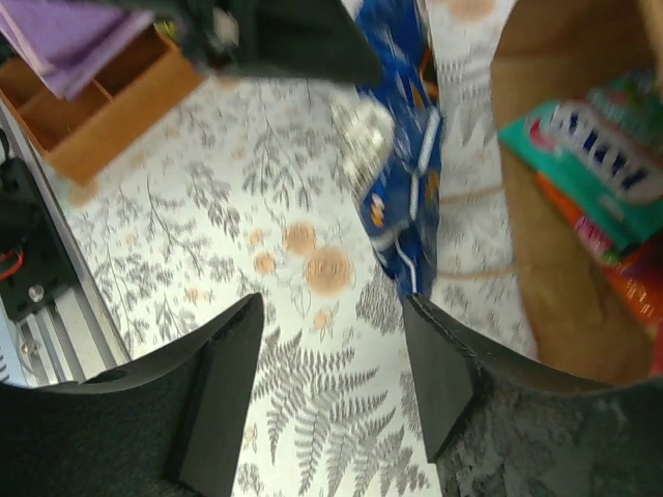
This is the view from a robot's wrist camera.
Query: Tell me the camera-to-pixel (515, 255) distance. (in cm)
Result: 30.9 centimeters
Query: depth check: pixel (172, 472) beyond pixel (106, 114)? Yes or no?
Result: no
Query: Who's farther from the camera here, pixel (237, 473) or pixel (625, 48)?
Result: pixel (625, 48)
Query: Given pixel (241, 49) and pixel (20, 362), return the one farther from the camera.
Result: pixel (20, 362)
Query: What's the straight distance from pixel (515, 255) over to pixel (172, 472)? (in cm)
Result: 29.3 centimeters
